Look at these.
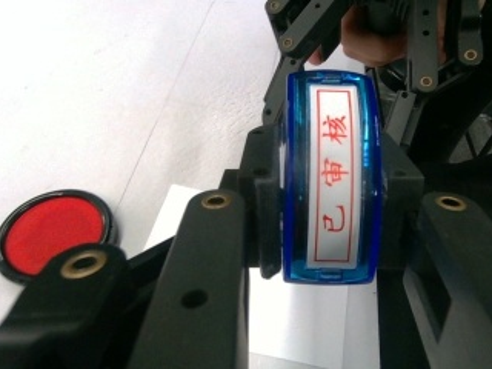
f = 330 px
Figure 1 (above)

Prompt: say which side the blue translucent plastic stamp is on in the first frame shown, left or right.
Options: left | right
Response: right

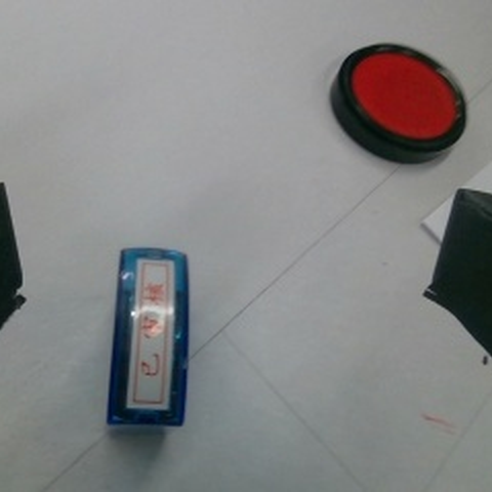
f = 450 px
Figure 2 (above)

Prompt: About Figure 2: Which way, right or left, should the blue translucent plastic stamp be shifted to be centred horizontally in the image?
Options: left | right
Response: right

